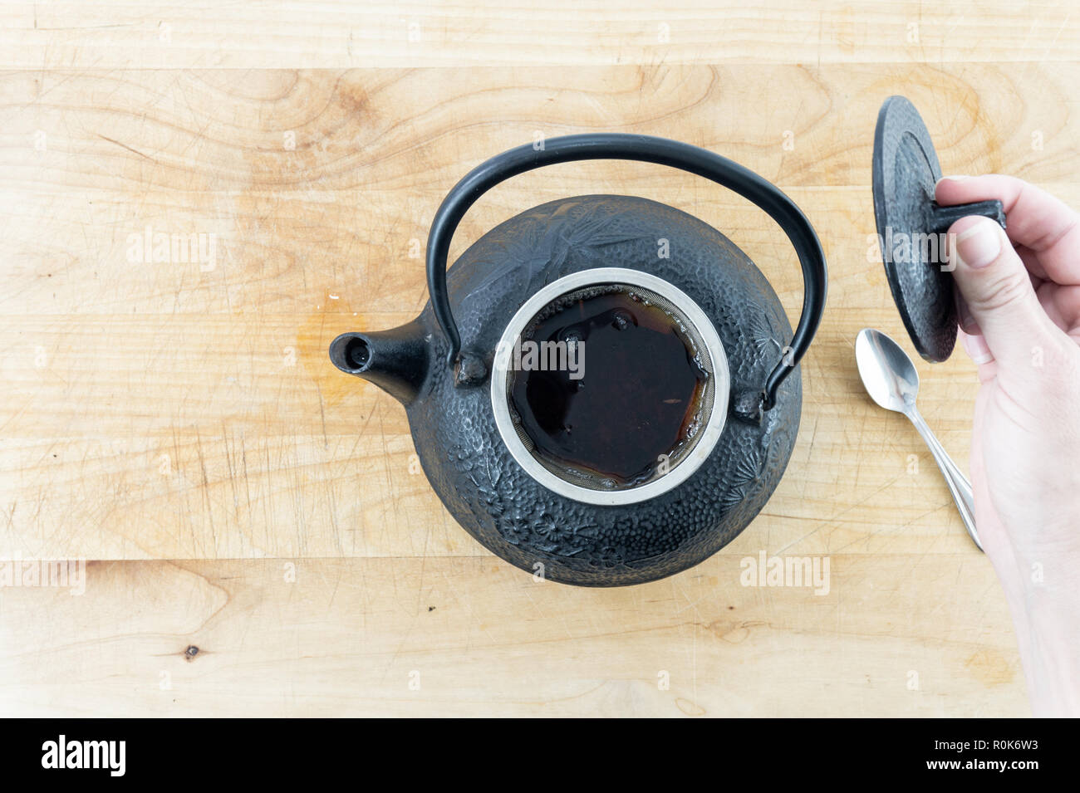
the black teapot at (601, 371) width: 17.4 cm
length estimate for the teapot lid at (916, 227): 10.7 cm
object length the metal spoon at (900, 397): 13.2 cm
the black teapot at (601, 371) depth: 34.0 cm
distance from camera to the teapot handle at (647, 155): 29.0 cm
